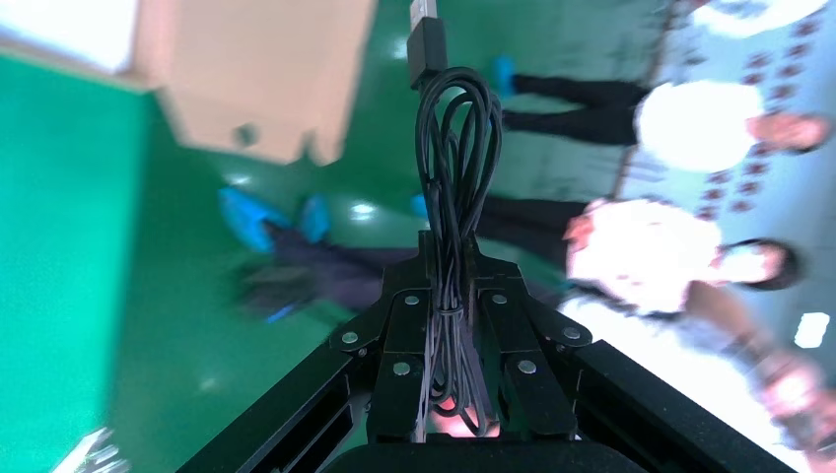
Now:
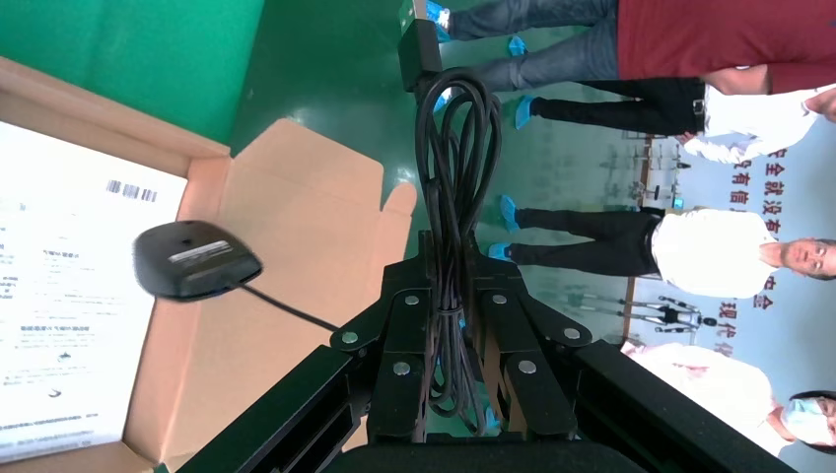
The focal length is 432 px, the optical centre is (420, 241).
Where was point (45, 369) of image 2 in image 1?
out of view
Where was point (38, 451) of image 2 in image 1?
[76, 65]
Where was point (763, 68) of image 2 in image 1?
out of view
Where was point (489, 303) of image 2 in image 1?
on the gripper
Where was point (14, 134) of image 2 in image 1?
out of view
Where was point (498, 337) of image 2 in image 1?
on the gripper
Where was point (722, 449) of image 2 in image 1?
on the gripper
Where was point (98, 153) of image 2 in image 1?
out of view
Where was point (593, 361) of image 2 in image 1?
on the gripper
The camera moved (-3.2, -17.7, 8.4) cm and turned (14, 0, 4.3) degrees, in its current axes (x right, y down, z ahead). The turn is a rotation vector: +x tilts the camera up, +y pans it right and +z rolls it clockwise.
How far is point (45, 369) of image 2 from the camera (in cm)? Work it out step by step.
In image 1: out of view, so can't triangulate
Depth ≈ 28.9 cm
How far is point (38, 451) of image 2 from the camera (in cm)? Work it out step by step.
In image 1: (76, 65)
Lens distortion: small
With the camera's turn undone = (76, 65) rotated by (-14, 0, -4.3) degrees = (88, 203)
Parallax in y = 203 - 451 = -248 px
Pixels from centre = 203 - 241 = -38 px
Depth = (focal length · move down - pixels from centre · move ahead) / parallax = (432 · (-17.7) - (-38) · 8.4) / (-248) = (-7646.4 - (-319.2)) / (-248) = -7327.2 / (-248) = 29.5 cm
